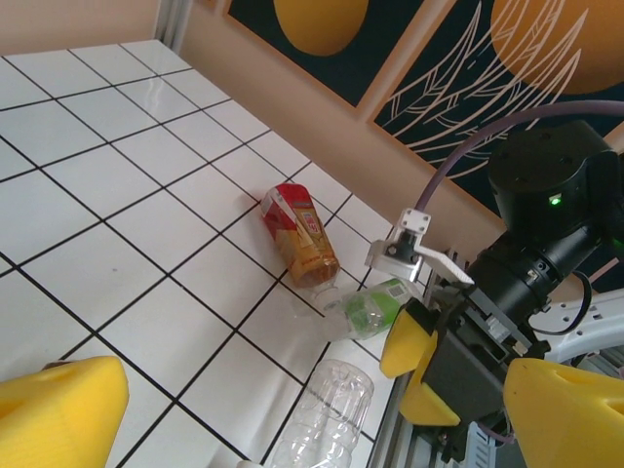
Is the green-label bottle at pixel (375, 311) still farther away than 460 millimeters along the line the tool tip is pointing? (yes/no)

No

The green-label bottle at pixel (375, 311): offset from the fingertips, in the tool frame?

Right: 78 millimeters; down: 224 millimeters; forward: 319 millimeters

